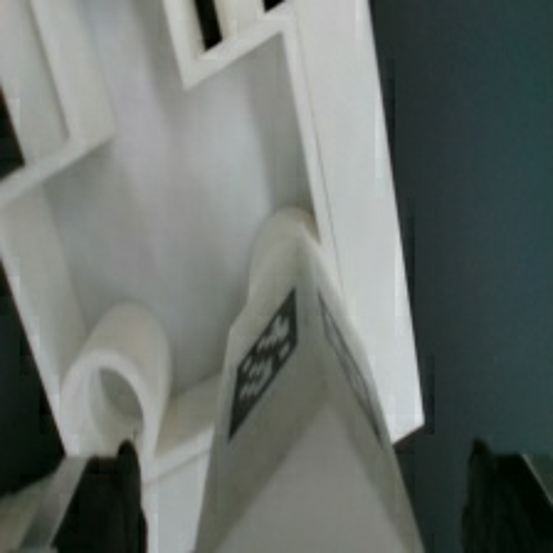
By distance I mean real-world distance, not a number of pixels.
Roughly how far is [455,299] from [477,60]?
54mm

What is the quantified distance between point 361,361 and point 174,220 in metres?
0.08

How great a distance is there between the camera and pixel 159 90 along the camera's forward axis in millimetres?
142

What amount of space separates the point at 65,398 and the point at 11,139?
6.0 centimetres

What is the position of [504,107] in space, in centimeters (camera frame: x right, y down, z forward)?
(8.6, -3.6, 15.0)

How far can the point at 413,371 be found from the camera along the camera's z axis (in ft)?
0.45

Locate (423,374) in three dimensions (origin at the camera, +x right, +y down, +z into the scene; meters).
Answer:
(0.062, 0.025, 0.169)

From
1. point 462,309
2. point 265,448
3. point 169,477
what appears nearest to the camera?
point 265,448

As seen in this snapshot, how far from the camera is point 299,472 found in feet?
0.21

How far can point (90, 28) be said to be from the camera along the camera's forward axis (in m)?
0.14

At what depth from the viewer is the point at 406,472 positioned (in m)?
0.18

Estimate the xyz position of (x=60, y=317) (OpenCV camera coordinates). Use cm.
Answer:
(-8.0, 0.9, 14.2)

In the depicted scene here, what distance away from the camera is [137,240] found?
5.97 inches

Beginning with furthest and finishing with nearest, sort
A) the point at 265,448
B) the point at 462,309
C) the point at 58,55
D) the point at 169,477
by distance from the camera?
the point at 462,309 > the point at 169,477 > the point at 58,55 > the point at 265,448

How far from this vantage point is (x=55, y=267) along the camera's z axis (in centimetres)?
14.5

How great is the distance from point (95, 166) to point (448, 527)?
0.581 ft

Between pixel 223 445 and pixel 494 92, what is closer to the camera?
pixel 223 445

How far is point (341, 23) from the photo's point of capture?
0.375ft

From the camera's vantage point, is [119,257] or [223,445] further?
[119,257]

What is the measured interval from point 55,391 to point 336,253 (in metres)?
0.10

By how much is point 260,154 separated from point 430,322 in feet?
0.27

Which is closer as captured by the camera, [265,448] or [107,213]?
[265,448]

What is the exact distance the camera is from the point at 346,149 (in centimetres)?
12.1
